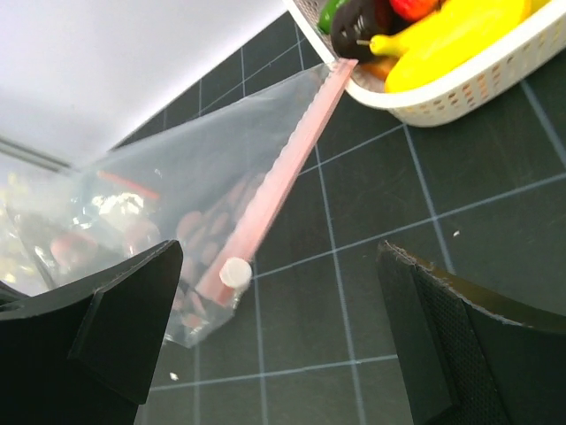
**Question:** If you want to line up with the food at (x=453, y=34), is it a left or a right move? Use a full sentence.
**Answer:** The side of the gripper that the food at (x=453, y=34) is on is the right.

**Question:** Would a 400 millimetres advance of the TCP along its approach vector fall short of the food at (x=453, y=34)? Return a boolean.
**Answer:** False

